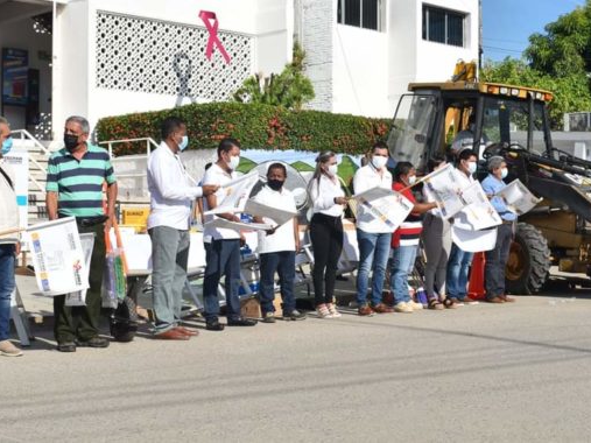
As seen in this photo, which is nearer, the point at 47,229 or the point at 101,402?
the point at 101,402

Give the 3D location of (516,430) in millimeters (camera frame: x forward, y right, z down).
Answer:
(6148, 1271, 1201)

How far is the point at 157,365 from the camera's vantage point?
8595mm

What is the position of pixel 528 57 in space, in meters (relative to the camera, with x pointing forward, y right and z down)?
(39.19, 8.53, -6.00)

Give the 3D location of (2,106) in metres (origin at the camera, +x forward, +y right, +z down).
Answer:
(26.57, -7.17, -2.81)

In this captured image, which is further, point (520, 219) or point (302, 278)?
point (520, 219)

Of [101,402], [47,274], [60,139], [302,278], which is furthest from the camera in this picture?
[60,139]

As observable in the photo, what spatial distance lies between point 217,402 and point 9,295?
2.79 meters

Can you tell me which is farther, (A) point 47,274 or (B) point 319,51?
(B) point 319,51

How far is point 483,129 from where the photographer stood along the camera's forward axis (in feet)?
50.3

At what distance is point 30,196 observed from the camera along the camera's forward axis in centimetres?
2047

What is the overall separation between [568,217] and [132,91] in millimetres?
13097

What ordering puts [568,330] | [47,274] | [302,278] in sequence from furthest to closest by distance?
[302,278], [568,330], [47,274]

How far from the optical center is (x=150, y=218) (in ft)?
32.9

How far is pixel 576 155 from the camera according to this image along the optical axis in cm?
1855

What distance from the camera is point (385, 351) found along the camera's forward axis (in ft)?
30.4

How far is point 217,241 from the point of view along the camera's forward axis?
10.7m

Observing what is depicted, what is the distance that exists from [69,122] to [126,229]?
8.92ft

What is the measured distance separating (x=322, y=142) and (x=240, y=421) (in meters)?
19.3

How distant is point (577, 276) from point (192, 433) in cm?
1236

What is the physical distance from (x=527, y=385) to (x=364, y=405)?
138 centimetres

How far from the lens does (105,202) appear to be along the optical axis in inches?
374

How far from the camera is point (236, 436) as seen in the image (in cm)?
604
